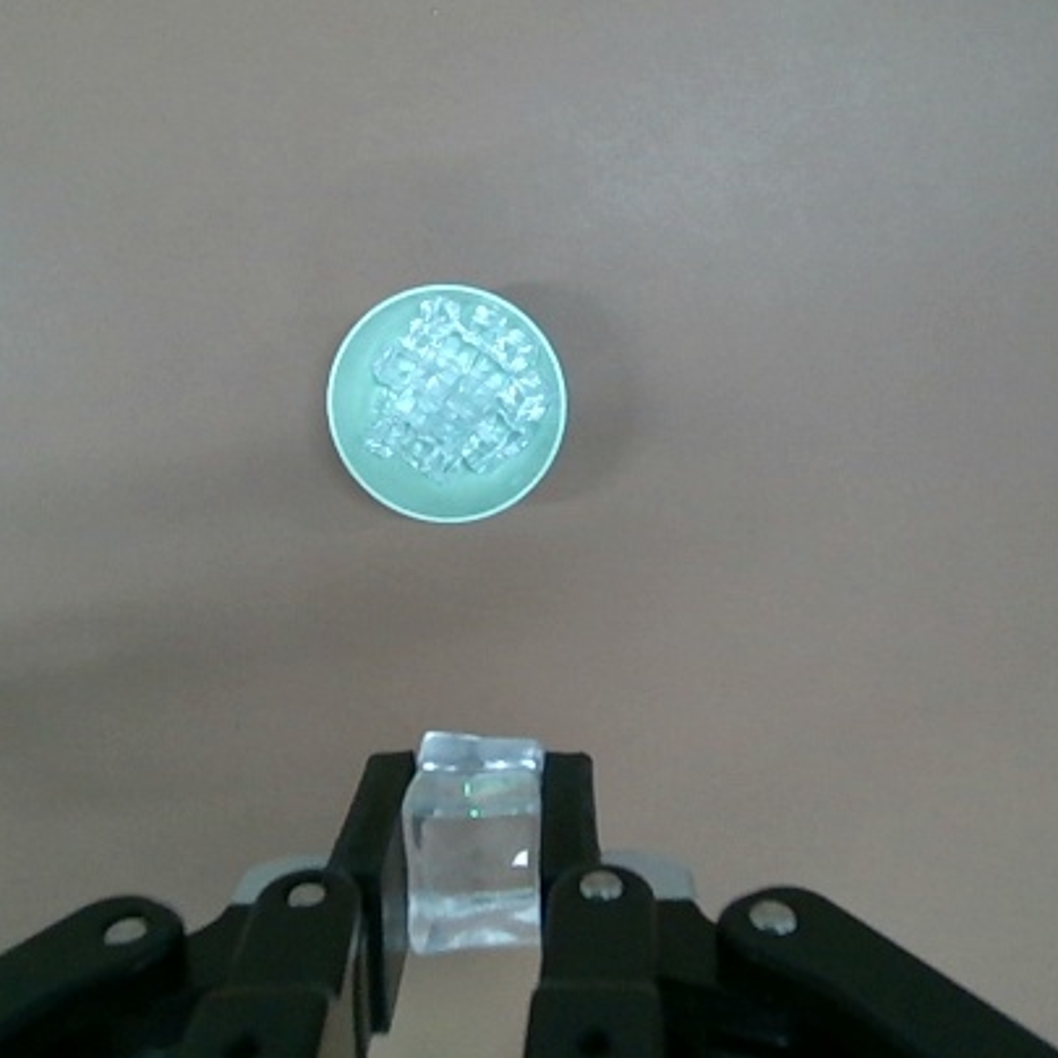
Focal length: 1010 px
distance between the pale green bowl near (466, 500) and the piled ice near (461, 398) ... 60 mm
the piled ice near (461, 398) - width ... 100 mm
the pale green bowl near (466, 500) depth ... 591 mm
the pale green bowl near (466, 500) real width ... 135 mm
